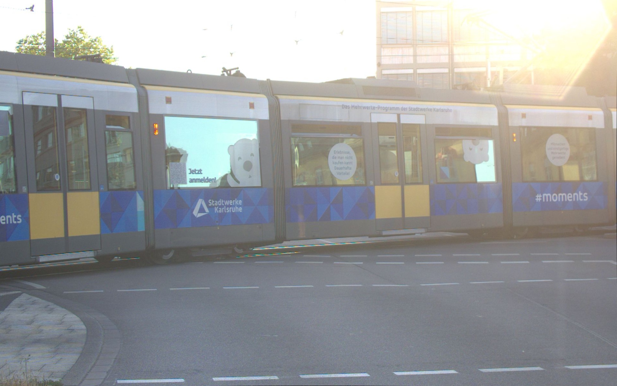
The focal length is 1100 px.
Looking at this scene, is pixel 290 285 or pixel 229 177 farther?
pixel 229 177

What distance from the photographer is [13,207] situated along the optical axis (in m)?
15.3

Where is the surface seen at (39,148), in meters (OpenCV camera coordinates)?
(-4.65, -0.70, 19.19)

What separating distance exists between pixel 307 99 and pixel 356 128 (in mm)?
3877

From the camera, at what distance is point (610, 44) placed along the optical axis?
5157 centimetres

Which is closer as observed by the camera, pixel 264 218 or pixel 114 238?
pixel 114 238

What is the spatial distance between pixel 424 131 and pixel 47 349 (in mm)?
14224

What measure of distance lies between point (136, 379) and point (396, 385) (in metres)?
1.95

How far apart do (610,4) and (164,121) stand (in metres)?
34.6

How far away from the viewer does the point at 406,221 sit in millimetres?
22312

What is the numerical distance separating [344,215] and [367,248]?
1676mm

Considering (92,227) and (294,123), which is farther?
(294,123)

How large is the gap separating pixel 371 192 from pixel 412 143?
209cm

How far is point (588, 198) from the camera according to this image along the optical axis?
25457 mm

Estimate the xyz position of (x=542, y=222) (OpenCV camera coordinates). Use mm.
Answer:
(5326, 754, 24815)

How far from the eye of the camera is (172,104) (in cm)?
1850

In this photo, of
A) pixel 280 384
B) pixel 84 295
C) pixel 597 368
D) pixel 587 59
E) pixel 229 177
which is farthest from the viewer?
pixel 587 59

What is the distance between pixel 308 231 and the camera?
20724 millimetres

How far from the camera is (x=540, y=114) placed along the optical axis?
24879 millimetres

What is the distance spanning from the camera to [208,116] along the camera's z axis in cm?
1909

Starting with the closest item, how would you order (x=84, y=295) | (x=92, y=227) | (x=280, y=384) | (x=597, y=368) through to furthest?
(x=280, y=384) < (x=597, y=368) < (x=84, y=295) < (x=92, y=227)

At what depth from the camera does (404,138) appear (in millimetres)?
22760

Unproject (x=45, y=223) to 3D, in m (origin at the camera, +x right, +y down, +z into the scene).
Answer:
(-3.75, 0.48, 15.83)
